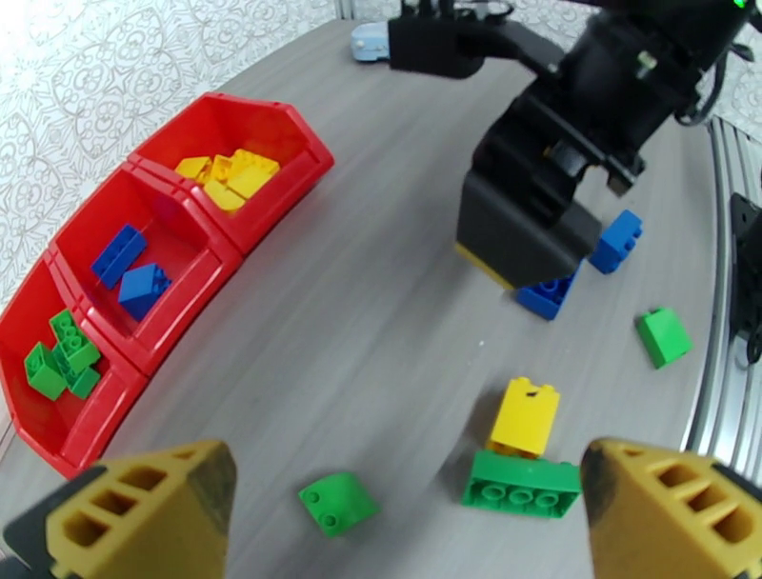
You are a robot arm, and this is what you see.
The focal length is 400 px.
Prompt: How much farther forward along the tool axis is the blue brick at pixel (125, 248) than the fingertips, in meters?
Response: The blue brick at pixel (125, 248): 0.235 meters.

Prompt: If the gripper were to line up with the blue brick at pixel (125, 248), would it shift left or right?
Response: That's left.

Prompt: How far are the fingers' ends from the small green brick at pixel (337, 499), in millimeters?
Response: Looks like 127 millimeters.

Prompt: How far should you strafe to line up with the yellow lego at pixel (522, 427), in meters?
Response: That's 0.067 meters to the right.

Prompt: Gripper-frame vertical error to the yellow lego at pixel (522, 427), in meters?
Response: The gripper should go 0.082 meters down.

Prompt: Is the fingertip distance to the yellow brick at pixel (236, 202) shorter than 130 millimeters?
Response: no

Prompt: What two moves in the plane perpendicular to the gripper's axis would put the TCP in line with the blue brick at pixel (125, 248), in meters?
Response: Move 0.265 meters to the left and 0.034 meters down.

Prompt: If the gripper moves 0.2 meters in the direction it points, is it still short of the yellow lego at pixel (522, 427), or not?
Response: no

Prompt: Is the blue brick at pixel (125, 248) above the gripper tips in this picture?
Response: Yes.

